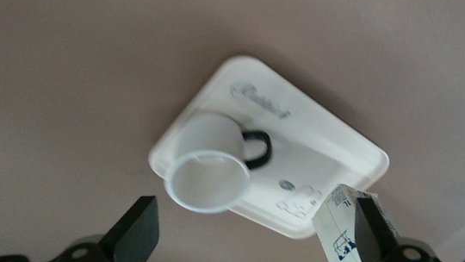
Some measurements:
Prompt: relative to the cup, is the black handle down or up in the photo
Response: up

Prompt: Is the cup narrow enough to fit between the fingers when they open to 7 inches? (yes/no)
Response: yes

